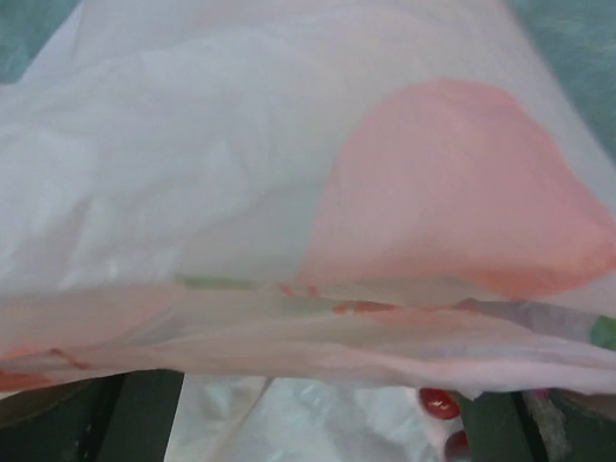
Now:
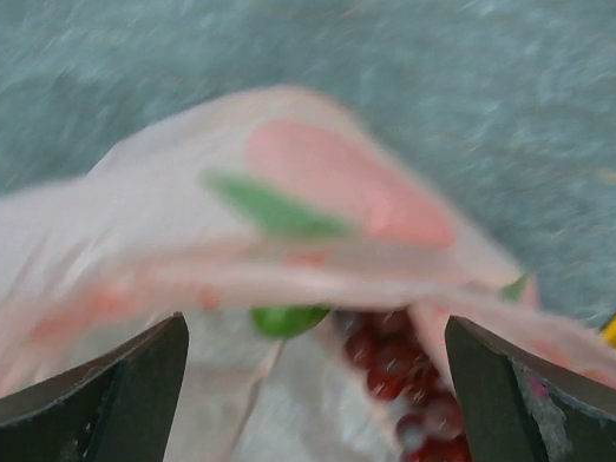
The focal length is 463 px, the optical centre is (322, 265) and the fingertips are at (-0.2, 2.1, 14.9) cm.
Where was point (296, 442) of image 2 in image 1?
[319, 427]
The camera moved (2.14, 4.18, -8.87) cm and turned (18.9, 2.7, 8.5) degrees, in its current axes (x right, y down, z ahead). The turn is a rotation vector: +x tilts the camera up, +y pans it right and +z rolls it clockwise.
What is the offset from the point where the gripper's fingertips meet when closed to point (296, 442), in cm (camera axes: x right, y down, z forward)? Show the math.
Match in image 1: (319, 427)
Lens distortion: small
Corrected for the turn = (319, 427) rotated by (-18.9, -2.7, -8.5) degrees = (336, 629)
Parallax in y = 629 - 442 = 187 px
Pixels from centre = 629 - 265 = 364 px
Depth = (focal length * move down - pixels from centre * move ahead) / parallax = (463 * 4.18 - 364 * (-8.87)) / 187 = (1935.34 - (-3228.68)) / 187 = 5164.02 / 187 = 27.6 cm
Right of the camera = (x - centre x) * depth / focal length = (296 - 322) * 27.6 / 463 = -1.5 cm
Down from the camera = (y - centre y) * depth / focal length = (442 - 265) * 27.6 / 463 = 10.6 cm
From the fingertips = (right, down, depth) - fingertips = (-1.5, 10.6, 27.6) - (-0.2, 2.1, 14.9) = (-1.3, 8.5, 12.7) cm
Between the fingers? no
